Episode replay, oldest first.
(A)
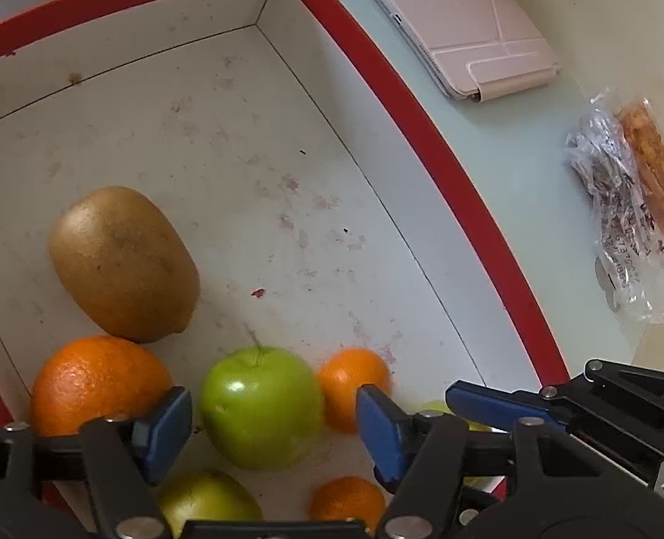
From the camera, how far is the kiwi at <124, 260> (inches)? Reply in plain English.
Maybe 6.1 inches.
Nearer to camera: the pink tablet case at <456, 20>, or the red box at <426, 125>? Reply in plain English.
The red box, I think.
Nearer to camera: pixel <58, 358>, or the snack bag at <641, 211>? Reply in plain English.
Looks like pixel <58, 358>.
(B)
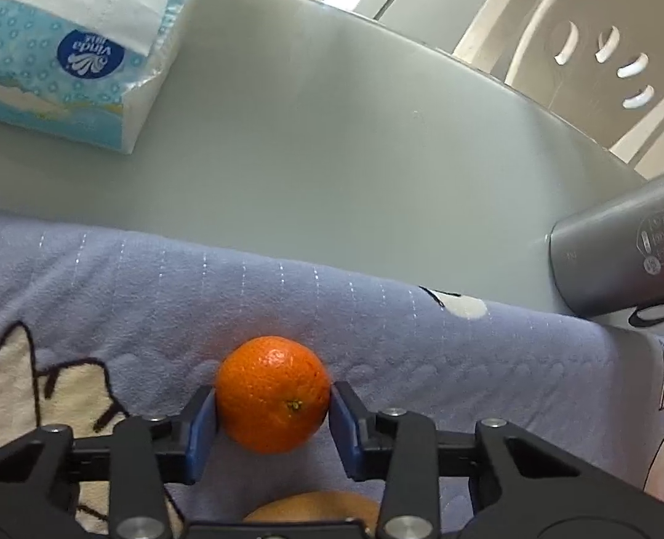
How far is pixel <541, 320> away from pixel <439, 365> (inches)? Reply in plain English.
Around 3.2 inches.
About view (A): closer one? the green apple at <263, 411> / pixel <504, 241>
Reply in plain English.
The green apple at <263, 411> sits closer.
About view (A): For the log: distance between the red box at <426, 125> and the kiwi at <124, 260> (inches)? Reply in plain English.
It's about 5.9 inches.
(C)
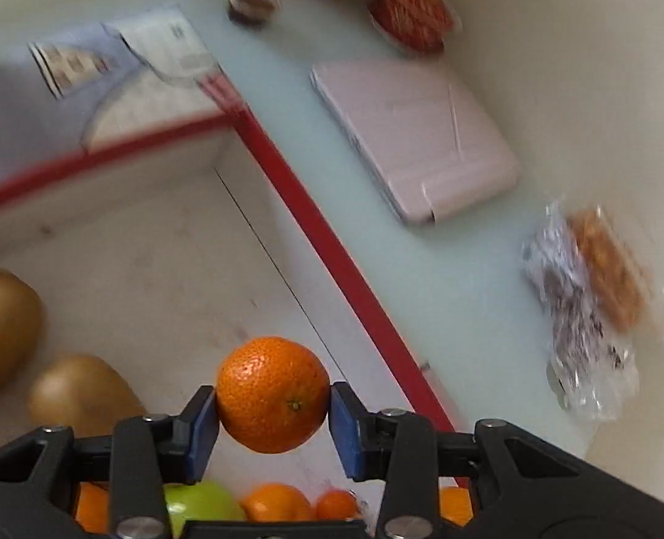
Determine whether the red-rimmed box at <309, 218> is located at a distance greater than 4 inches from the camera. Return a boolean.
True
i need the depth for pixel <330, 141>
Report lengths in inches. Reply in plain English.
I'd say 16.0 inches.
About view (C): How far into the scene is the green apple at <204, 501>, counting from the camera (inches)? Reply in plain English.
Its depth is about 7.2 inches.
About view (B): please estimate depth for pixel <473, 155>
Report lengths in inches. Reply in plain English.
11.9 inches or so.
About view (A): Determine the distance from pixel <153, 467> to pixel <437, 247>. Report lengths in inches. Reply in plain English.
About 7.7 inches, straight-line.
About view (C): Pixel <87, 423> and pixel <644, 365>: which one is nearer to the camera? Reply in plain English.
That would be pixel <87, 423>.
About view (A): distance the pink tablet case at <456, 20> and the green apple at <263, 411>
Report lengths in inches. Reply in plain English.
approx 16.0 inches
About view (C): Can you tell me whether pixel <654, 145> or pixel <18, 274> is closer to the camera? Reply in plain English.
I'd say pixel <18, 274>.
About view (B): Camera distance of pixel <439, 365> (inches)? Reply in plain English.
The depth is 8.1 inches.
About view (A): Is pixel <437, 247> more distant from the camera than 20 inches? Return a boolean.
False
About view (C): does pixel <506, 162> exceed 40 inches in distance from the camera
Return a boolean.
False
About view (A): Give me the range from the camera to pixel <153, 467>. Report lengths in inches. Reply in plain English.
That's 3.7 inches.
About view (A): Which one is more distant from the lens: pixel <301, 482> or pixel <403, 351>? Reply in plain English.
Pixel <403, 351> is deeper.
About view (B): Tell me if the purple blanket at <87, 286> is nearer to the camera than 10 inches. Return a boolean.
True
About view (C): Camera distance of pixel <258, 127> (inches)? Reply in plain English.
Roughly 9.9 inches from the viewpoint.
